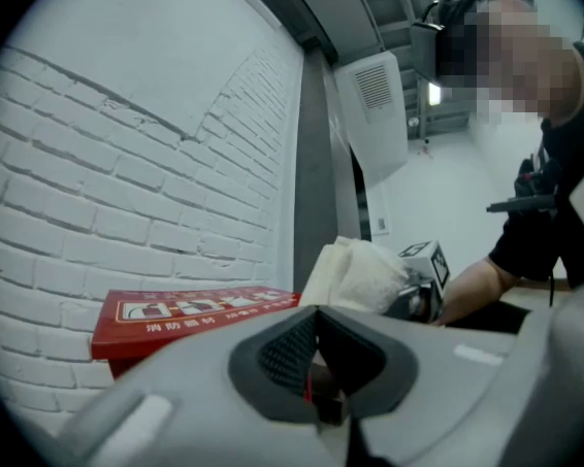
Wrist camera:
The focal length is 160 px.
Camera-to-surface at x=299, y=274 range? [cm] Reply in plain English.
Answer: The camera is separated from the surface at x=299, y=274 by 59.8 cm.
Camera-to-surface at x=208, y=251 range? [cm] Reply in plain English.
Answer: The camera is separated from the surface at x=208, y=251 by 40.2 cm.
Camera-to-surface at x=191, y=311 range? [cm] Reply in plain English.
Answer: The camera is separated from the surface at x=191, y=311 by 18.7 cm.
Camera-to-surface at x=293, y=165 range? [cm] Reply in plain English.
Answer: The camera is separated from the surface at x=293, y=165 by 73.6 cm.
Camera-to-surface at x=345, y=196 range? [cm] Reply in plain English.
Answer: The camera is separated from the surface at x=345, y=196 by 67.4 cm.
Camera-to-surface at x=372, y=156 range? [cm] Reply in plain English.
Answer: The camera is separated from the surface at x=372, y=156 by 247.8 cm.
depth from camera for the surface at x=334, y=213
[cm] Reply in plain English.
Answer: The range from the camera to the surface at x=334, y=213 is 56.0 cm.
